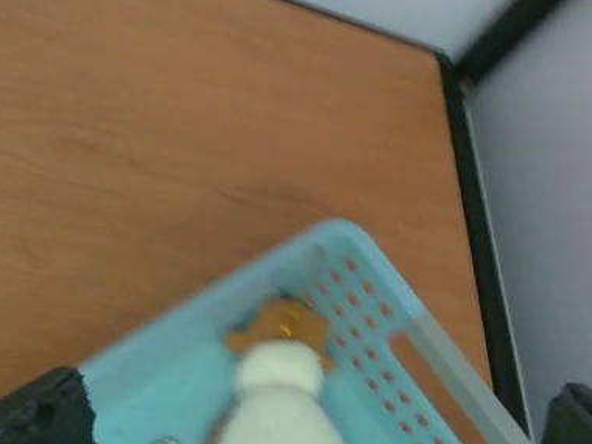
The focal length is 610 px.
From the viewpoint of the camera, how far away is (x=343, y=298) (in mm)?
336

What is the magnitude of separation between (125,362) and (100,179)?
0.144 metres

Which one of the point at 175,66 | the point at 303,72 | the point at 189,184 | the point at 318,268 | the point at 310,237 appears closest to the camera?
the point at 310,237

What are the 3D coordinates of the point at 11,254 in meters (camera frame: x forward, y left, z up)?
(0.321, 0.148, -0.017)

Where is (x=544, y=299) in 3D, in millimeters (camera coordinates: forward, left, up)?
(477, -196, -61)

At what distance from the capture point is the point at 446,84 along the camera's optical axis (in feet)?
1.855

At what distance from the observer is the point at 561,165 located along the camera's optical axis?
0.485 meters

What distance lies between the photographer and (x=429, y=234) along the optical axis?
1.485 feet

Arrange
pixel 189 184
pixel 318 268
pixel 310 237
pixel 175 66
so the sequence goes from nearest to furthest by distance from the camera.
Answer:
1. pixel 310 237
2. pixel 318 268
3. pixel 189 184
4. pixel 175 66

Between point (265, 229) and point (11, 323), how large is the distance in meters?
0.155

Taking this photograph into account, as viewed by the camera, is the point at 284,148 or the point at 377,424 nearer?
the point at 377,424

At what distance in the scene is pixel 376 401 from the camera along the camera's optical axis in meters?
0.351

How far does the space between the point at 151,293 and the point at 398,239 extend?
18.1cm

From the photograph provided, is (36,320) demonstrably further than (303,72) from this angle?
No

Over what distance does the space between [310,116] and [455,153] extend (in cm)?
15.0

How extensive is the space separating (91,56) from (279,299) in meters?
0.203

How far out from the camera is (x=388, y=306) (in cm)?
31.6

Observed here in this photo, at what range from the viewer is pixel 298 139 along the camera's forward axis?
0.441 m

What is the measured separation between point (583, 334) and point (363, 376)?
0.624 feet

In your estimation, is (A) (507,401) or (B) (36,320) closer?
(B) (36,320)

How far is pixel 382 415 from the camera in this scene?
35.2cm

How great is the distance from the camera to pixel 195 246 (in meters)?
0.368

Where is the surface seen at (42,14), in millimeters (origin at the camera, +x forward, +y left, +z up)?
(398, 166, 136)
